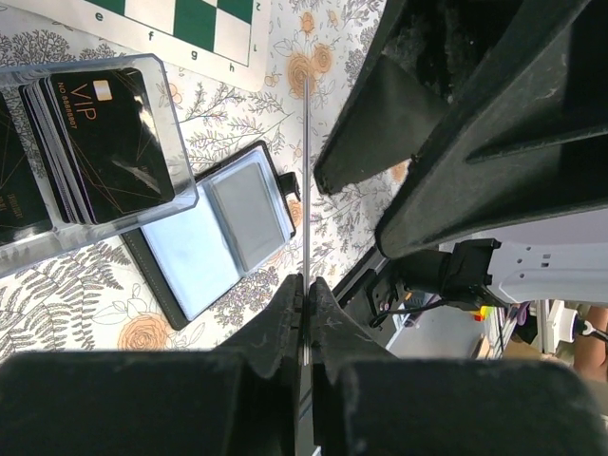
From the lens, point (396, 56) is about 5.8 inches away.
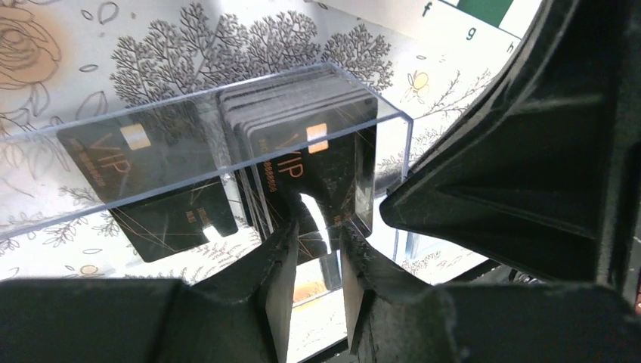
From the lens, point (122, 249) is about 6.9 inches away.
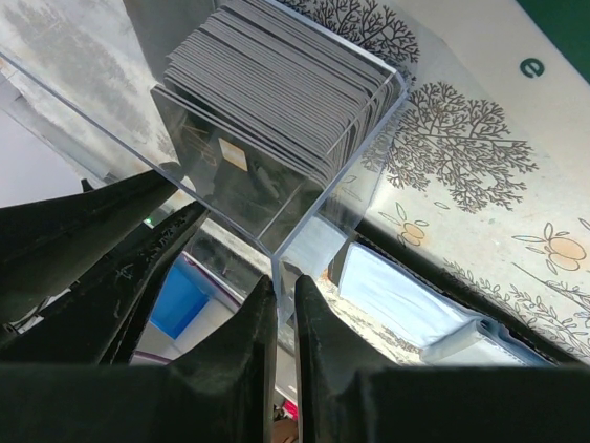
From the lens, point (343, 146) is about 4.5 inches away.
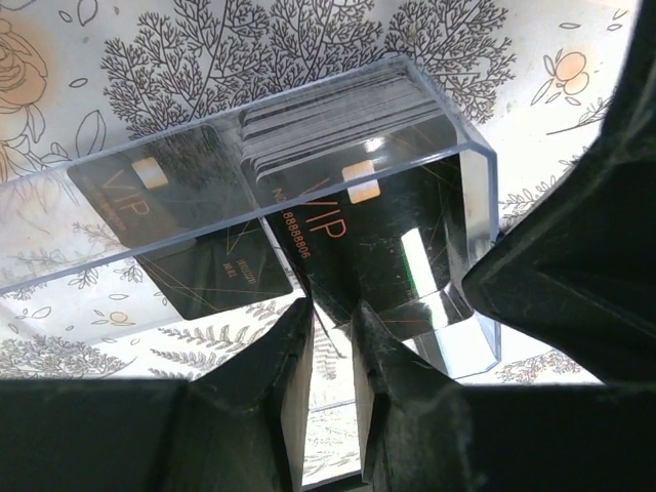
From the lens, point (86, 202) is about 6.4 inches away.
